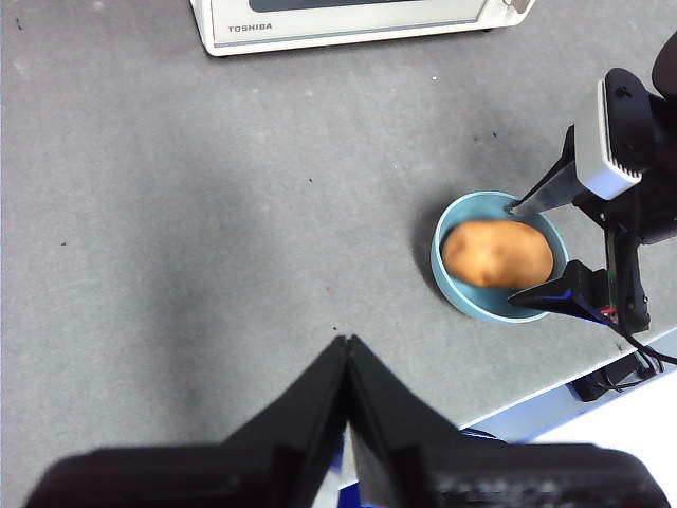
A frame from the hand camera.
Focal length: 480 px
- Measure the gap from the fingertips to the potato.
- approx. 305 mm
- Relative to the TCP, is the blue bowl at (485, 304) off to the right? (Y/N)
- Y
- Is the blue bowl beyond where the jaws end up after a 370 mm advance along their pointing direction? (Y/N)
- N
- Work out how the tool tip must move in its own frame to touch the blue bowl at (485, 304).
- 122 mm right, 120 mm down, 280 mm forward
